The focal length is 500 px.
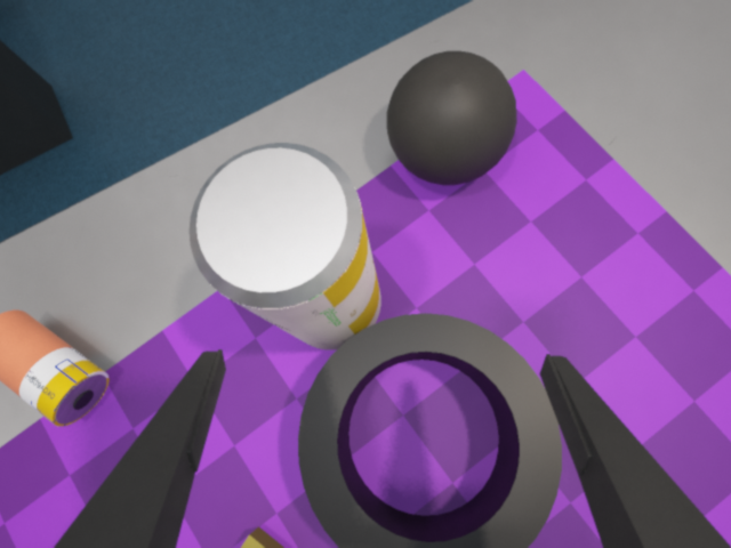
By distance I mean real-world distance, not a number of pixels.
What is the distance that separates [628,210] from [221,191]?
0.746ft

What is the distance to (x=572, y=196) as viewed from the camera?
0.281 meters

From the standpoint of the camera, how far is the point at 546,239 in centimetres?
27.6

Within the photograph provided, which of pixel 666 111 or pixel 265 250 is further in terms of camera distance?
pixel 666 111

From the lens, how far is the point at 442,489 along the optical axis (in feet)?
0.818

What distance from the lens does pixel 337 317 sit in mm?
186

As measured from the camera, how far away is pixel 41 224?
302 millimetres

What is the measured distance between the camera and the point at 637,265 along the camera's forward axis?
269mm

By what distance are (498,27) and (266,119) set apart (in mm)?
155

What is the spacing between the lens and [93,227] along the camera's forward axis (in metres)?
0.299

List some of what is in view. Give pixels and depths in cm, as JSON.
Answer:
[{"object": "ball", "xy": [451, 118], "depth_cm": 22.9}, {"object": "battery", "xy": [39, 367], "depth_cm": 24.7}, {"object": "can", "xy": [288, 242], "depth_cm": 14.5}]

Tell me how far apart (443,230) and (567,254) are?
6.8cm

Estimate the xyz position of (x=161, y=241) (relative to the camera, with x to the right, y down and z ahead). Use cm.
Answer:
(-12.0, -1.9, 29.4)

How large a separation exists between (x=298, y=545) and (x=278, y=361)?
9.1cm

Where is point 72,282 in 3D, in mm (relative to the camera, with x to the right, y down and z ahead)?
(-171, 5, 292)

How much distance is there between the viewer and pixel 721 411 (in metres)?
0.248
